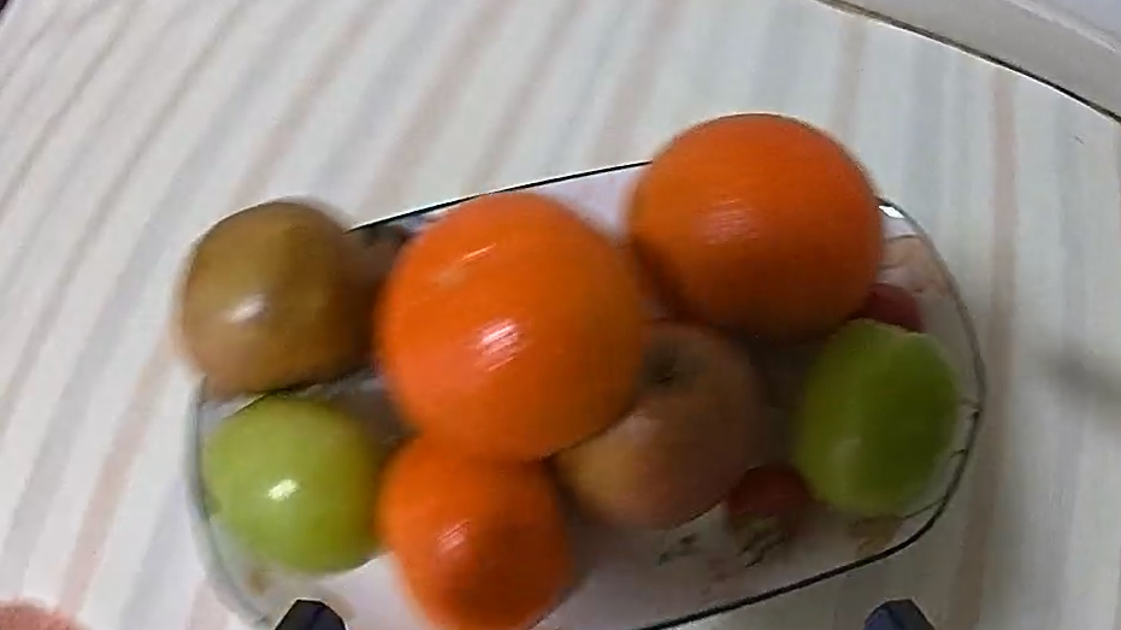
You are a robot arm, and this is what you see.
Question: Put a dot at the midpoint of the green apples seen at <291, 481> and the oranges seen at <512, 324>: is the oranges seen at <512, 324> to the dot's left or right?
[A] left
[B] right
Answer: B

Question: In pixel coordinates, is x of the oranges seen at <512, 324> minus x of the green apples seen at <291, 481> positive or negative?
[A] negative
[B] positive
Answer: B

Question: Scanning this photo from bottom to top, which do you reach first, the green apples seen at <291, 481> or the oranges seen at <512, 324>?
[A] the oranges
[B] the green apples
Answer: B

